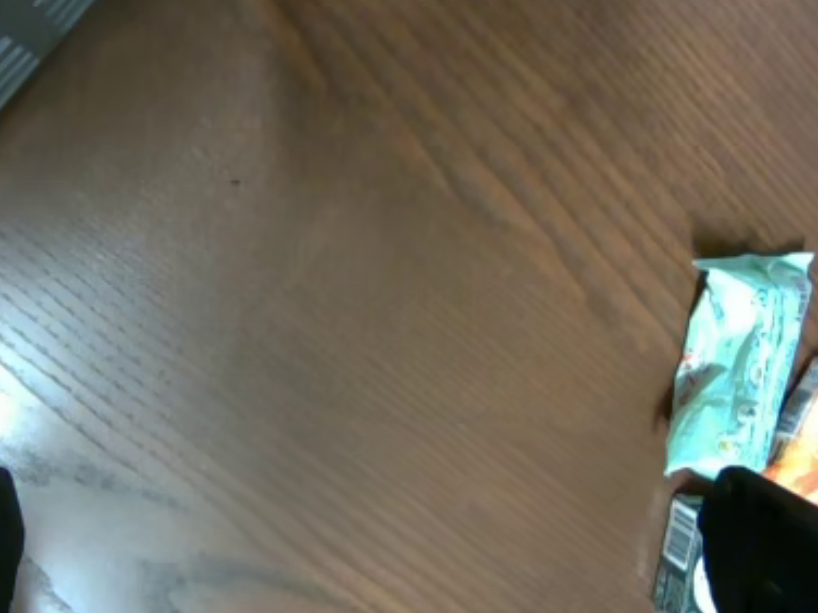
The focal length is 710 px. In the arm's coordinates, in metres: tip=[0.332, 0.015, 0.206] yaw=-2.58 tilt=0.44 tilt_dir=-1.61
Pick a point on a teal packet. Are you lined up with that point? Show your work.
Teal packet: at (753, 301)
Going straight down, the gripper lands at: (224, 290)
Error right in the image ~ 0.241 m
Error up in the image ~ -0.008 m
Image right, in the arm's axes = (cos(yaw), sin(yaw)) = (cos(-2.58), sin(-2.58)) = (-0.846, -0.533)
Image up, in the arm's axes = (-sin(yaw), cos(yaw)) = (0.533, -0.846)
Move = error right * image right + error up * image up = 0.241 * (-0.846, -0.533) + (-0.008) * (0.533, -0.846) = (-0.208, -0.122) m
New position = tip + move = (0.332, 0.015) + (-0.208, -0.122) = (0.124, -0.107) m
Length of the move = sqrt((-0.208)**2 + (-0.122)**2) = 0.241 m
Lined up (within 0.02 m)? 0.241 >= 0.02, so no
